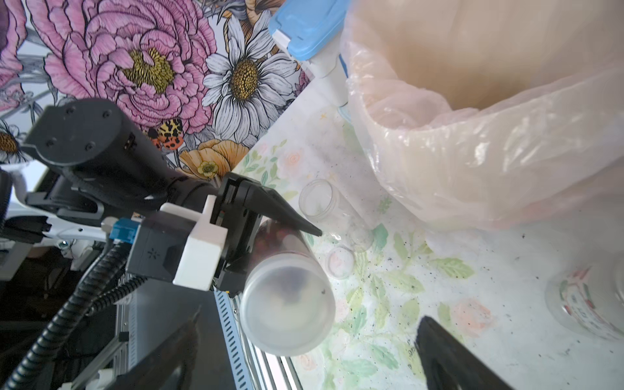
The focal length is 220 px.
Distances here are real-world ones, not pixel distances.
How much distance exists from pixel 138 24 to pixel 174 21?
0.069 metres

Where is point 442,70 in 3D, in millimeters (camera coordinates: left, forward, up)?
(-185, 297, 170)

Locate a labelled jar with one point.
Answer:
(587, 304)

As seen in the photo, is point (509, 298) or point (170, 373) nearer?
point (170, 373)

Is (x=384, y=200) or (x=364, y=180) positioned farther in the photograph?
(x=364, y=180)

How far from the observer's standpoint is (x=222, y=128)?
2.163 ft

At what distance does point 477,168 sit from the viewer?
0.138 metres

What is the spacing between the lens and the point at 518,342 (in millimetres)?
267

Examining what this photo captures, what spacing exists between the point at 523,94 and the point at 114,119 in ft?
0.840

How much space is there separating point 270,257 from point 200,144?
63.8 cm

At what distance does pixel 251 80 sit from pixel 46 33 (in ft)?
1.288

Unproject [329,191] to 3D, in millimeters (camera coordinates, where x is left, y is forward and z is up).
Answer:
(-29, 275, 14)

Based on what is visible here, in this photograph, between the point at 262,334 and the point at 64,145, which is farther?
the point at 64,145

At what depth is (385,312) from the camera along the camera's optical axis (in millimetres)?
352

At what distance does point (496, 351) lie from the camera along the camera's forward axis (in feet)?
0.899

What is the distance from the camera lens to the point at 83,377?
0.701m

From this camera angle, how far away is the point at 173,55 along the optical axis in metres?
0.511

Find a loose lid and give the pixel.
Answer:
[339, 262]

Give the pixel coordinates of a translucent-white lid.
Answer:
(287,304)

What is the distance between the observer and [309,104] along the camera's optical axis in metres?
0.630
